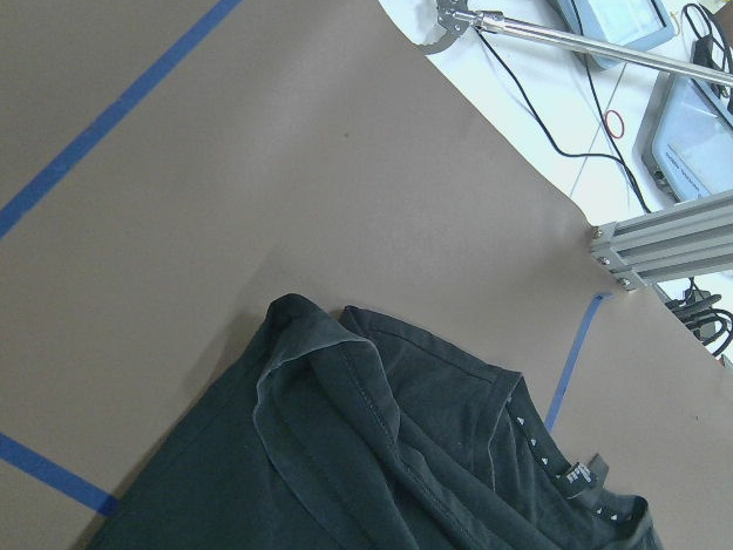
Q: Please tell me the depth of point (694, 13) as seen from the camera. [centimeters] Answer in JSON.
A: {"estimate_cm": 95.4}
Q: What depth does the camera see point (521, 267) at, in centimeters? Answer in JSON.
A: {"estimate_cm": 47.6}
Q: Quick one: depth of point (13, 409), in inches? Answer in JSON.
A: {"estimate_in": 10.9}
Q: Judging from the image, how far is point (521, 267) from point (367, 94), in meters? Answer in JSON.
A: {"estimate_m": 0.196}
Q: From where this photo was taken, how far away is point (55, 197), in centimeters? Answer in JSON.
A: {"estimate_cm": 30.5}
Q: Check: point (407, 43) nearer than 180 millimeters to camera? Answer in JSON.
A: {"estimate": false}
